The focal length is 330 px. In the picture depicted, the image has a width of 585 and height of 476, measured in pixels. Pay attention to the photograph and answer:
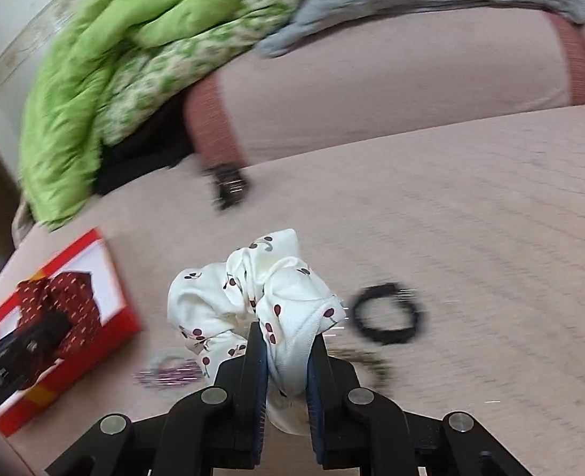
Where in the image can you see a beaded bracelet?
(170, 373)

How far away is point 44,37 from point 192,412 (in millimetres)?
1143

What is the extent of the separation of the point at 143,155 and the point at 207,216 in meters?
0.299

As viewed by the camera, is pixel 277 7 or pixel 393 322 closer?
pixel 393 322

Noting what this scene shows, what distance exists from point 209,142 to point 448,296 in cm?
47.5

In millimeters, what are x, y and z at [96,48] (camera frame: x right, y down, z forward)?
(-385, -383, 489)

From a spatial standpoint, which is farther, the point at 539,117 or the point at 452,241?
the point at 539,117

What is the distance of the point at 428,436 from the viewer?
0.063m

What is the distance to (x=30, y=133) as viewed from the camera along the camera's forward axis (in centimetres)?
57.1

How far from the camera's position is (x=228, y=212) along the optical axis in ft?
1.397

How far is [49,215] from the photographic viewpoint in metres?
0.562

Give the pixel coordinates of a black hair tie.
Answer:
(386, 314)

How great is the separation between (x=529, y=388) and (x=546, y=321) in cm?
5.7

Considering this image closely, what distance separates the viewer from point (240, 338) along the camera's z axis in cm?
12.6

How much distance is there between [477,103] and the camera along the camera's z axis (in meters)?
0.448

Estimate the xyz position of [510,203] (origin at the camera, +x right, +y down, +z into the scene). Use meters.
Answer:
(0.224, -0.037, 0.284)

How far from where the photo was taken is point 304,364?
10.6 centimetres

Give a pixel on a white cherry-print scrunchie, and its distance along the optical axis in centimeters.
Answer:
(255, 301), 12.9 centimeters

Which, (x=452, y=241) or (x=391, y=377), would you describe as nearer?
(x=391, y=377)

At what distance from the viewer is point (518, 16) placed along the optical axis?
0.378 m
